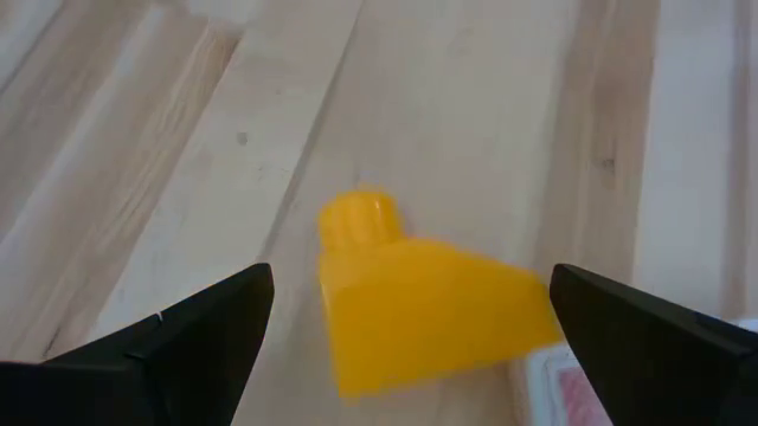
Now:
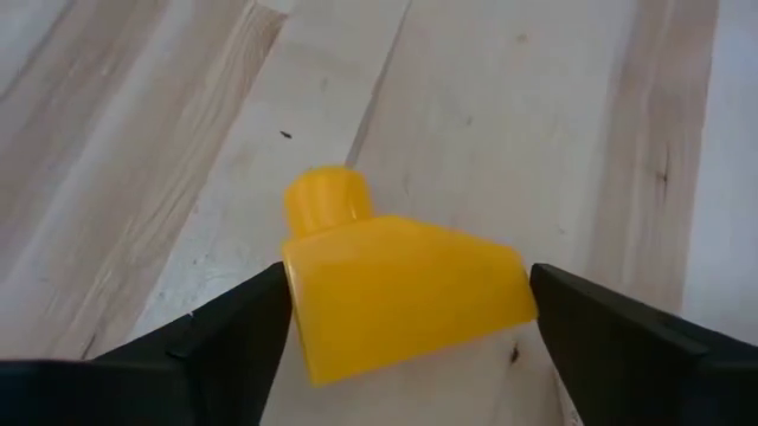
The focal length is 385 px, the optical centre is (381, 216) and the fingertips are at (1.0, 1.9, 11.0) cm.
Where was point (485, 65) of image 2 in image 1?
[432, 67]
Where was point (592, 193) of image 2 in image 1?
[539, 183]
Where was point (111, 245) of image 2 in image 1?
[79, 243]
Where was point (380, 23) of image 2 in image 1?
[332, 33]
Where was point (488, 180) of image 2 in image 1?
[436, 174]
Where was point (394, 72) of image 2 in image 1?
[345, 78]
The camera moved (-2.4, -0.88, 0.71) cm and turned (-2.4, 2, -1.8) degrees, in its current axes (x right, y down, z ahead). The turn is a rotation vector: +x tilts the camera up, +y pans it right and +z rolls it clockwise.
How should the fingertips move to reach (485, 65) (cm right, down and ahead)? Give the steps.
Match in image 1: (432, 67)
Lens distortion: small
Corrected for the turn = (432, 67) rotated by (2.4, -2, 1.8) degrees = (424, 50)
Parallax in x = 424 - 485 = -61 px
Pixels from centre = 424 - 381 = 43 px
Depth = (focal length * move right - pixels from centre * move ahead) / parallax = (385 * (-2.4) - 43 * 0.71) / (-61) = (-924 - 30.53) / (-61) = -954.53 / (-61) = 15.6 cm
Right of the camera = (x - centre x) * depth / focal length = (485 - 381) * 15.6 / 385 = 4.2 cm
Down from the camera = (y - centre y) * depth / focal length = (65 - 216) * 15.6 / 385 = -6.1 cm
From the fingertips = (right, down, depth) - fingertips = (4.2, -6.1, 15.6) - (1.0, 1.9, 11.0) = (3.2, -8.0, 4.6) cm
Between the fingers? no
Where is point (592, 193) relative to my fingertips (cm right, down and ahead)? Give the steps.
Match in image 1: (539, 183)
Lens distortion: small
Corrected for the turn = (539, 183) rotated by (2.4, -2, 1.8) degrees = (525, 172)
Parallax in x = 525 - 592 = -67 px
Pixels from centre = 525 - 381 = 144 px
Depth = (focal length * move right - pixels from centre * move ahead) / parallax = (385 * (-2.4) - 144 * 0.71) / (-67) = (-924 - 102.24) / (-67) = -1026.24 / (-67) = 15.3 cm
Right of the camera = (x - centre x) * depth / focal length = (592 - 381) * 15.3 / 385 = 8.4 cm
Down from the camera = (y - centre y) * depth / focal length = (193 - 216) * 15.3 / 385 = -0.9 cm
From the fingertips = (right, down, depth) - fingertips = (8.4, -0.9, 15.3) - (1.0, 1.9, 11.0) = (7.4, -2.8, 4.3) cm
Between the fingers? no
